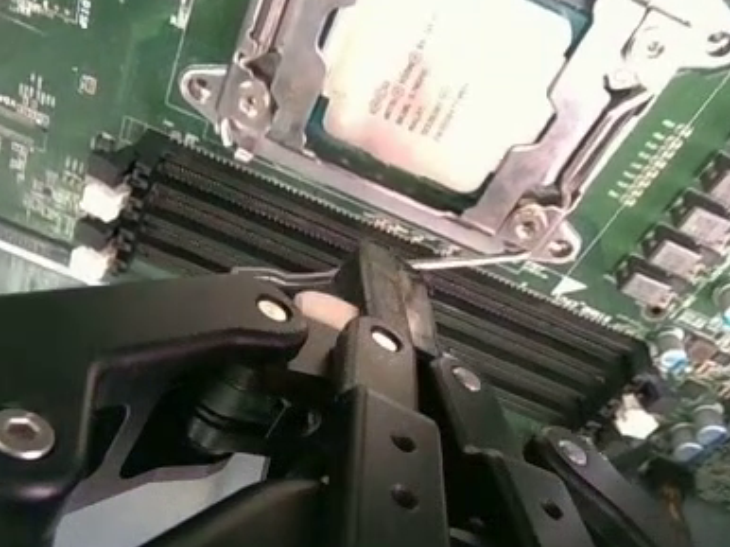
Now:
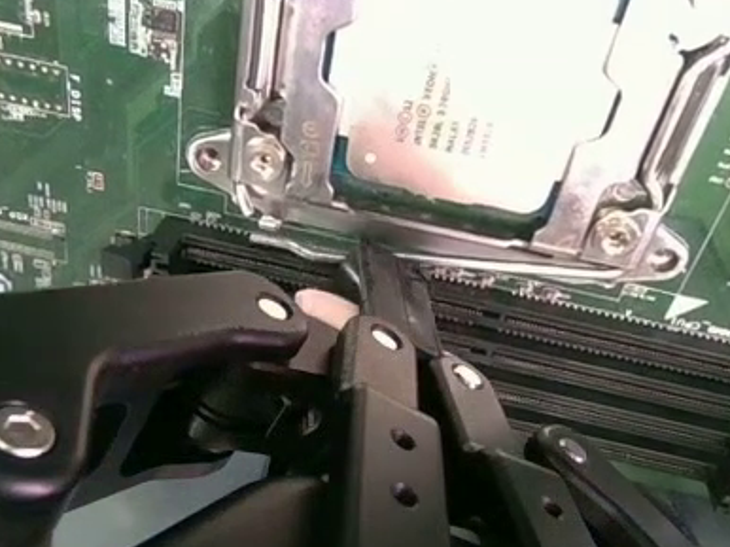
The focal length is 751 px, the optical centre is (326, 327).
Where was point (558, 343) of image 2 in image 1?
[464, 299]
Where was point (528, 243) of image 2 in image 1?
[458, 216]
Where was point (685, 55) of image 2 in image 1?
[612, 93]
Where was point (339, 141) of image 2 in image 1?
[320, 100]
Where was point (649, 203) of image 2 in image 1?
[559, 202]
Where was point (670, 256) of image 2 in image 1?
[566, 246]
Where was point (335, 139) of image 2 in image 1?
[317, 98]
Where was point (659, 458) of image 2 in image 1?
[523, 404]
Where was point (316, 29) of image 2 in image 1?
[321, 3]
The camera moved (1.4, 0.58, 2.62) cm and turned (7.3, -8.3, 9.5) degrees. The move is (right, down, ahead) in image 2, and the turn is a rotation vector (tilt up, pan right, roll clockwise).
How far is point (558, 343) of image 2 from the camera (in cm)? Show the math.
Same point in image 1: (464, 299)
Lens distortion: small
Corrected for the turn = (464, 299) rotated by (-7.3, 8.3, -9.5) degrees = (581, 363)
Disparity in x = 581 - 558 = 23 px
Pixels from centre = 581 - 326 = 255 px
Depth = (focal length · move right - pixels from centre · move ahead) / disparity = (751 · 1.4 - 255 · 2.62) / 23 = (1051.4 - 668.1) / 23 = 383.3 / 23 = 16.7 cm
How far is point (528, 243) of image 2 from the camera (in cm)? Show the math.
Same point in image 1: (458, 216)
Lens distortion: small
Corrected for the turn = (458, 216) rotated by (-7.3, 8.3, -9.5) degrees = (558, 280)
Disparity in y = 280 - 243 = 37 px
Pixels from centre = 280 - 327 = -47 px
Depth = (focal length · move down - pixels from centre · move ahead) / disparity = (751 · 0.58 - (-47) · 2.62) / 37 = (435.58 - (-123.14)) / 37 = 558.72 / 37 = 15.1 cm
